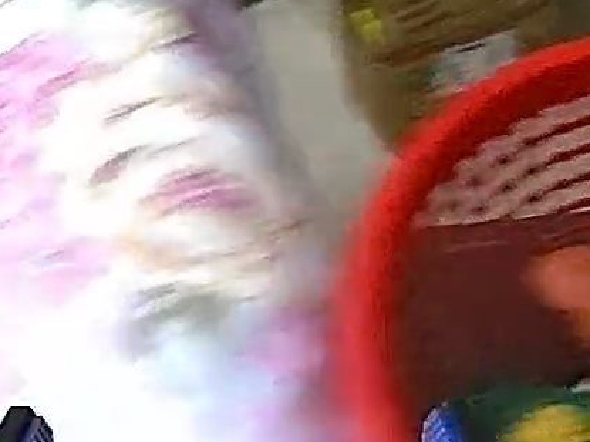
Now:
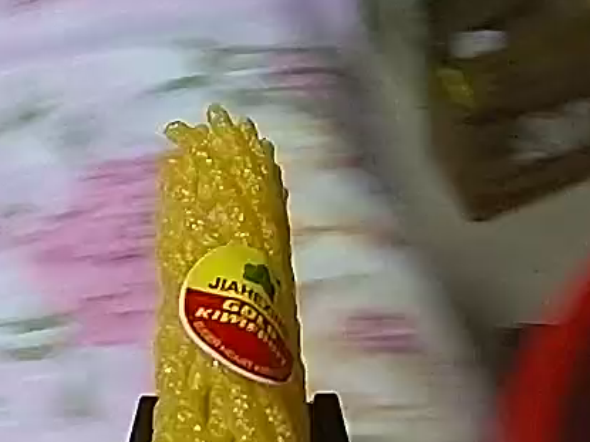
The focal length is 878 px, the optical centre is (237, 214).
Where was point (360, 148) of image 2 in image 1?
[204, 32]
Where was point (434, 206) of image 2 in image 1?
[357, 149]
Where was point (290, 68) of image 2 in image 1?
out of view
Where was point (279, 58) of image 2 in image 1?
out of view
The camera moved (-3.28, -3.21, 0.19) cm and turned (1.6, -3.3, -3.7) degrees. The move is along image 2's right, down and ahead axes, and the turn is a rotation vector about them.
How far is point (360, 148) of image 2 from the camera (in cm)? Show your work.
In image 1: (204, 32)
Lens distortion: small
Corrected for the turn = (204, 32) rotated by (-1.6, 3.3, 3.7) degrees = (266, 57)
Disparity in x = 266 - 360 = -94 px
Pixels from centre = 266 - 237 = 29 px
Depth = (focal length × move right - pixels from centre × move ahead) / disparity = (878 × (-3.28) - 29 × 0.19) / (-94) = (-2879.84 - 5.51) / (-94) = -2885.35 / (-94) = 30.7 cm
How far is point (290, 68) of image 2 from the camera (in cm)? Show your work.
In image 1: out of view, so can't triangulate
Estimated depth ≈ 32.4 cm
